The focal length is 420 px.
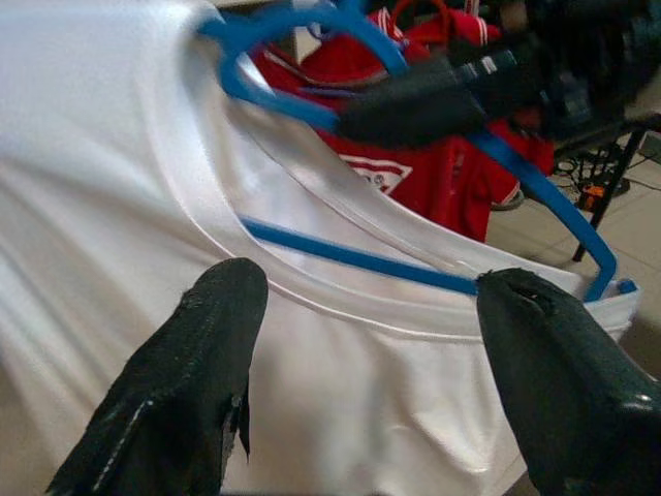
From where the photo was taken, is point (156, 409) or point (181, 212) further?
point (181, 212)

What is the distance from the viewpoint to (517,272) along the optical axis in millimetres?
91

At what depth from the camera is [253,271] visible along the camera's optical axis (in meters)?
0.098

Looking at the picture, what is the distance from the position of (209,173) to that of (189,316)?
0.398 feet

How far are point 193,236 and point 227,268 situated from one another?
10.0 cm

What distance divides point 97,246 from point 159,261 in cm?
3.4

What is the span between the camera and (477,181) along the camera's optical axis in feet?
2.241

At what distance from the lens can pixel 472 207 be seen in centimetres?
72.5

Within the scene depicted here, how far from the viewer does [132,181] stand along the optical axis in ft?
0.584

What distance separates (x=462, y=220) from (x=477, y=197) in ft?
0.180

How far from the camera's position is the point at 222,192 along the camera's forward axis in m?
0.183

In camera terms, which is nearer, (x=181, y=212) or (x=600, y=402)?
(x=600, y=402)

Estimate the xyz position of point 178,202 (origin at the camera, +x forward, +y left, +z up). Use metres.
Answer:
(0.179, 0.066, 0.020)

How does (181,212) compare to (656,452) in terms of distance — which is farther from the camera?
(181,212)

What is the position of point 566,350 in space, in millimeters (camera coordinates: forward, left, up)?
(66, -38, -16)

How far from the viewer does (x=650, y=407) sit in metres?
0.058

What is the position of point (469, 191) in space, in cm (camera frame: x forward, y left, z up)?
(70.1, -23.3, 9.8)

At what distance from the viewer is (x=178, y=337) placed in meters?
0.067

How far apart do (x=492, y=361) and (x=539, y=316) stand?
0.022 meters

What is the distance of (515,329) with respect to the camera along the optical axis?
80mm
